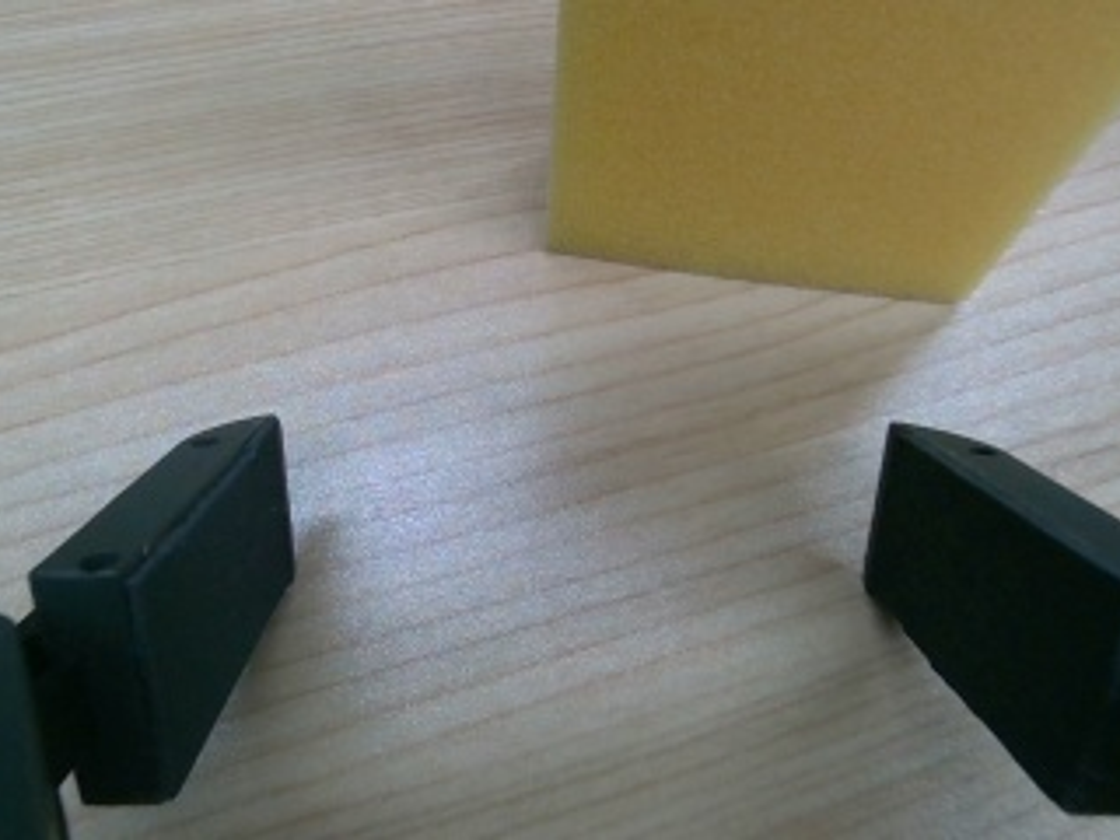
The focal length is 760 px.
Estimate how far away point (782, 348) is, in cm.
12.2
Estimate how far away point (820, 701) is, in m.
0.097
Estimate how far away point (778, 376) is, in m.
0.119
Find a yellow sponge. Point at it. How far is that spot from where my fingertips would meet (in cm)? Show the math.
Where the fingertips would meet: pixel (572, 471), depth ~ 11.4 cm
Yellow sponge: pixel (831, 145), depth ~ 10.2 cm
Forward = object depth - fingertip depth = 10.2 - 11.4 = -1.2 cm
Right of the fingertips ~ 3.4 cm
Down from the fingertips ~ -4.5 cm
Straight-line distance = sqrt(forward**2 + right**2 + down**2) = sqrt((-1.2)**2 + 3.4**2 + (-4.5)**2) = 5.8 cm
